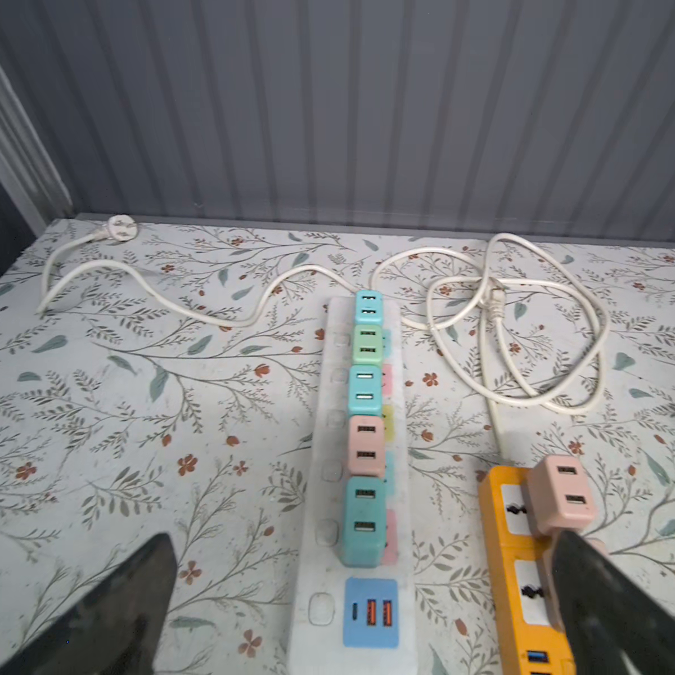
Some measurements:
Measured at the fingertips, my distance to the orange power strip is 0.211 m.
